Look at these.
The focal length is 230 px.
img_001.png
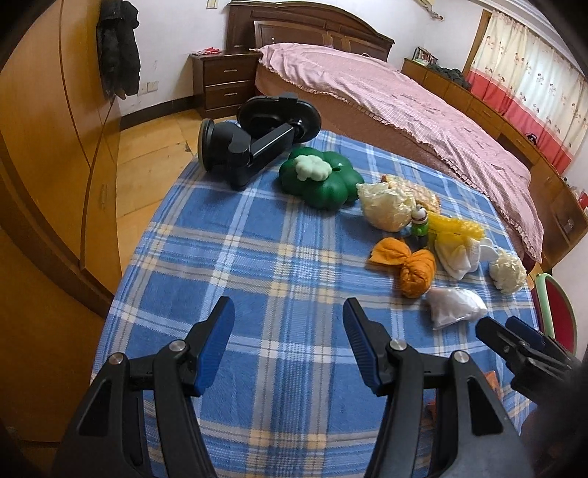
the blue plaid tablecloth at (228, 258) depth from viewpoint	0.185m
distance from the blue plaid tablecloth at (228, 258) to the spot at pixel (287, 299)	0.060m
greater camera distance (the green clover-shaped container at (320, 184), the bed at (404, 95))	The bed
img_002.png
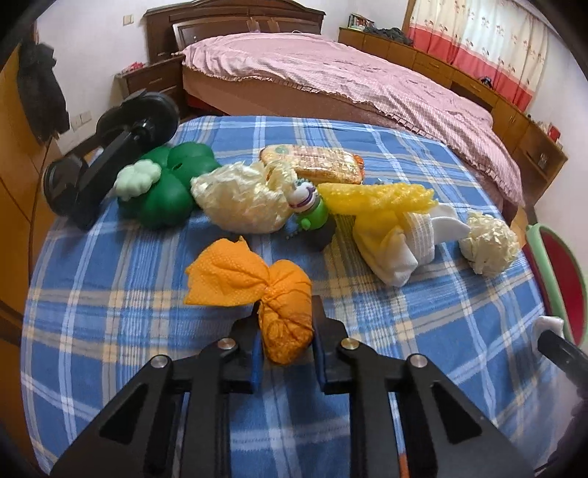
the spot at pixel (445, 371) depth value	0.108m
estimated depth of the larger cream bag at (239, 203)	0.125m
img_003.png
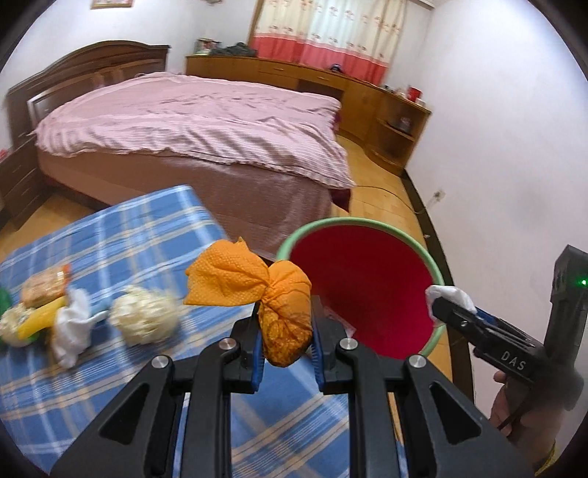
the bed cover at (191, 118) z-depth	0.759m
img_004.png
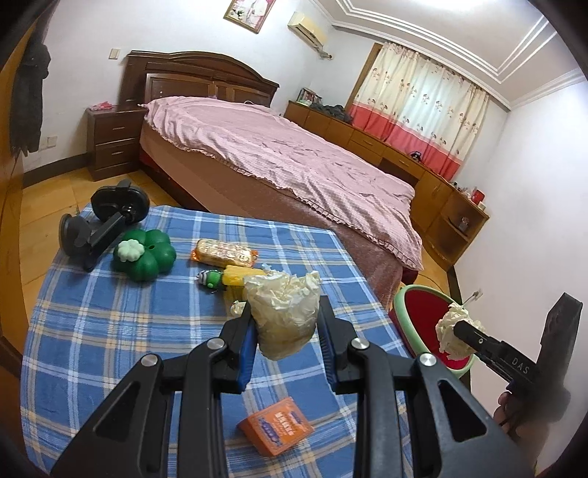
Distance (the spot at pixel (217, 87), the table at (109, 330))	2.452m
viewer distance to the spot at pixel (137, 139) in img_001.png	1.224m
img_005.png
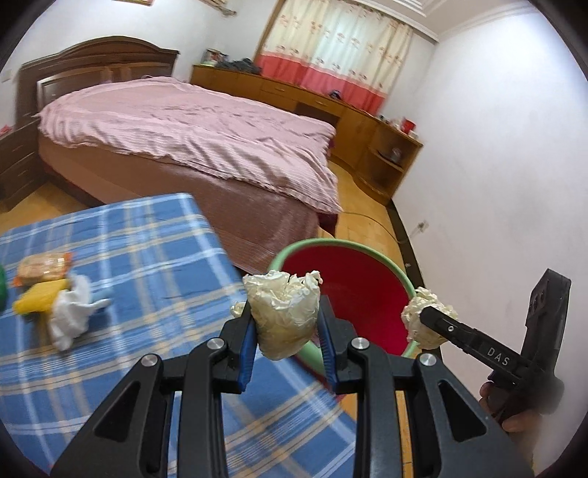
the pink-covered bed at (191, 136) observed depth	0.718m
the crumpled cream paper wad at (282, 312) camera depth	0.099m
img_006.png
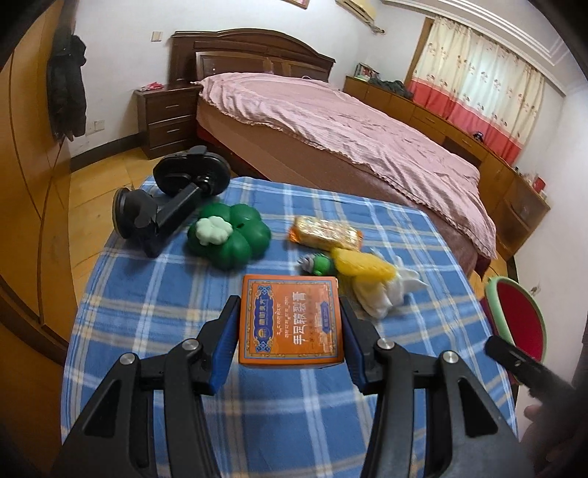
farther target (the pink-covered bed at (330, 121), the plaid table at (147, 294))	The pink-covered bed
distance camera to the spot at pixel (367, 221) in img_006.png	0.360m
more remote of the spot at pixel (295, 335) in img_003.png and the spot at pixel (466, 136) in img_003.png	The spot at pixel (466, 136) in img_003.png
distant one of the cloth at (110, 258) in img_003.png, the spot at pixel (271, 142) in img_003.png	The spot at pixel (271, 142) in img_003.png
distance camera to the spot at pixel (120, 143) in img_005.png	0.654m
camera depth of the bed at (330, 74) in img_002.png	0.715m
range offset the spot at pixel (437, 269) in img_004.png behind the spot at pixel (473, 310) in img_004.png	0.818m
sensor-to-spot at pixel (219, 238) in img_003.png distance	0.297m
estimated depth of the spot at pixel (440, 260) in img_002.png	0.160m
